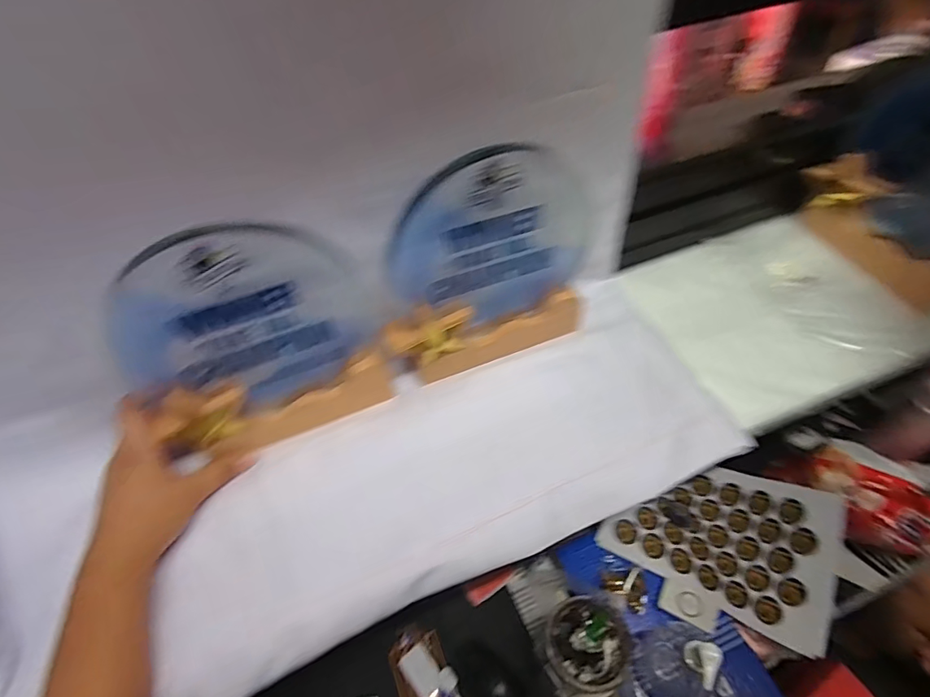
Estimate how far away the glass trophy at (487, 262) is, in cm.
40.5
